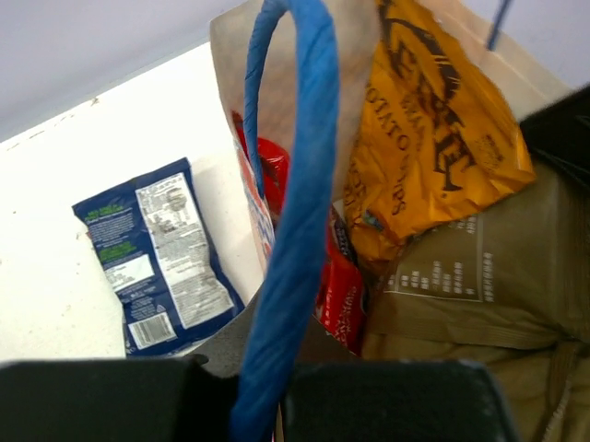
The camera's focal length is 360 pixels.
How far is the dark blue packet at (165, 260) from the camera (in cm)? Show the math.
Real size ~ 10.9 cm
Opposite edges: (110, 282), (212, 243)
Apparent size = sqrt((212 - 110)**2 + (282 - 243)**2) = 109 px
Distance from the camera = focal length * real size / apparent size = 360 * 10.9 / 109 = 36.0 cm
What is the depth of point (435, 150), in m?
0.22
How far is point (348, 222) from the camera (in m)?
0.28
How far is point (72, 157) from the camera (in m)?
0.46
